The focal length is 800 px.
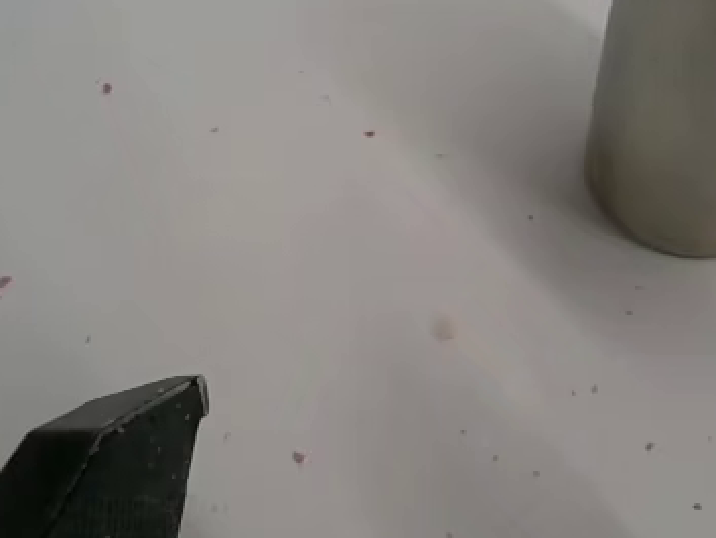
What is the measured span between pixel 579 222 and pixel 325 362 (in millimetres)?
69

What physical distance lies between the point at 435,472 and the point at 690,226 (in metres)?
0.08

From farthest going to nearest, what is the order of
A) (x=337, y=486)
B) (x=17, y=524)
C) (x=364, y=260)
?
(x=364, y=260)
(x=337, y=486)
(x=17, y=524)

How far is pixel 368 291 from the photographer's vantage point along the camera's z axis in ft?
0.59

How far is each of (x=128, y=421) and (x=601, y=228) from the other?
5.26 inches

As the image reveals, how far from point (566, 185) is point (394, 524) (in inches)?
3.65

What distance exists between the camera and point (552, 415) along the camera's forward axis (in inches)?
6.32

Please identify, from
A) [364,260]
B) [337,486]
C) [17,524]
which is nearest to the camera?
[17,524]

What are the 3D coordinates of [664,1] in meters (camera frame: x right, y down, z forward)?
(0.057, -0.050, 0.147)

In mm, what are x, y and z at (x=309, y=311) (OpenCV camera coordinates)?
(-10, 10, 179)

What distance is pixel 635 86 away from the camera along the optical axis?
165mm

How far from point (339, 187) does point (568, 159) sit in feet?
0.19

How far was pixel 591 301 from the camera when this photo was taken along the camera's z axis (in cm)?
17.5

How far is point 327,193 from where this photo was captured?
197 millimetres

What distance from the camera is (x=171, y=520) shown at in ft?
0.30

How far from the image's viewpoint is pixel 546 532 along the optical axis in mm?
146

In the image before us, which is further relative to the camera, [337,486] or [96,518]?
[337,486]

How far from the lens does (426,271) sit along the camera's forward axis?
0.18 m

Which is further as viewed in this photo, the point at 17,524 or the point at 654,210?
the point at 654,210

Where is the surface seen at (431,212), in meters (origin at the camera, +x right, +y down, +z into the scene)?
(0.018, -0.013, 0.192)

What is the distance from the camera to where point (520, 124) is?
0.20 m

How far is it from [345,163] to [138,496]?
13.0cm
